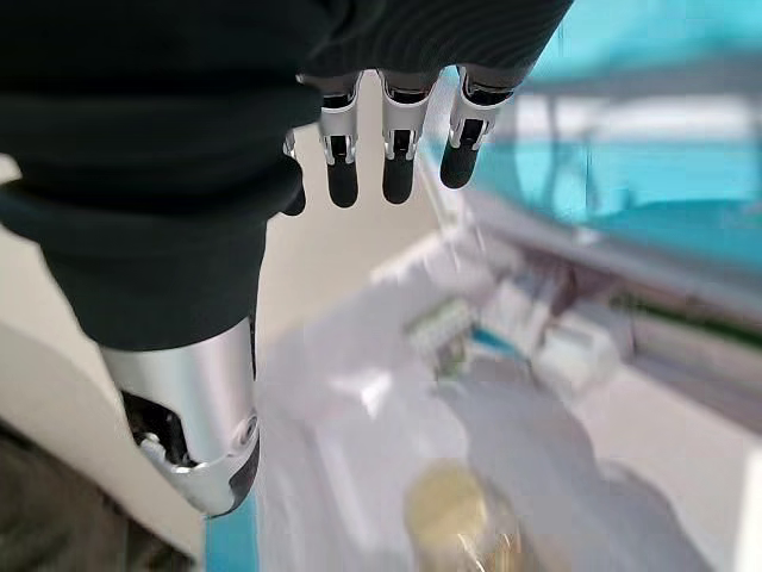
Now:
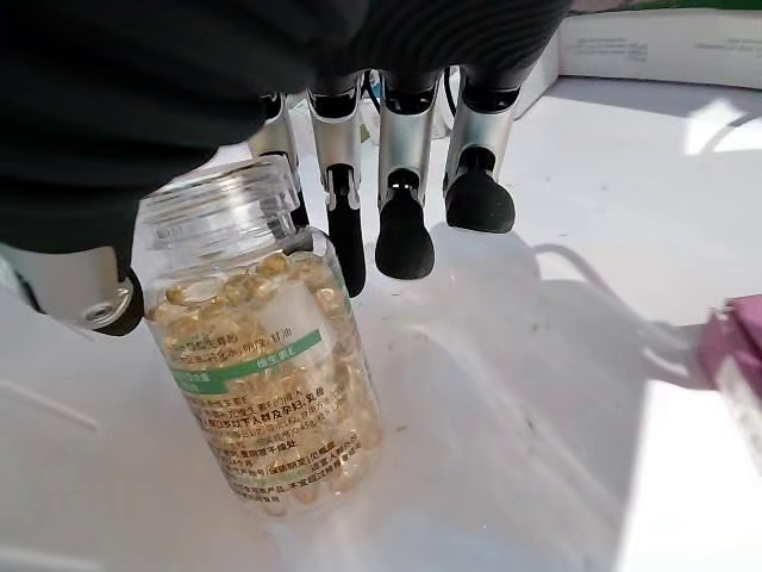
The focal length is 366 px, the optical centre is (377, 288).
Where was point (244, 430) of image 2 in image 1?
out of view
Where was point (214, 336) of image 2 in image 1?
out of view
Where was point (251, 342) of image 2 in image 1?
out of view
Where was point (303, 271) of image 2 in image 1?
out of view
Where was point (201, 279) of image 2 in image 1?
out of view
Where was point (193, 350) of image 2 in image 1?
out of view
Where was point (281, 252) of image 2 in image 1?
out of view
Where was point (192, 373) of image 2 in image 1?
out of view
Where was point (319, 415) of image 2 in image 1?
out of view
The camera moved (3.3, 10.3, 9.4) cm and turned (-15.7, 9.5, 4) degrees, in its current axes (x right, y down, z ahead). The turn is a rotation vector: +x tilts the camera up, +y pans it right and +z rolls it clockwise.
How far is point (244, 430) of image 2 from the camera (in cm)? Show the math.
Same point in image 1: out of view, so can't triangulate
Depth ≈ 8.8 cm
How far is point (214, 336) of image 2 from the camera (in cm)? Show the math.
Same point in image 1: out of view, so can't triangulate
Depth ≈ 8.0 cm
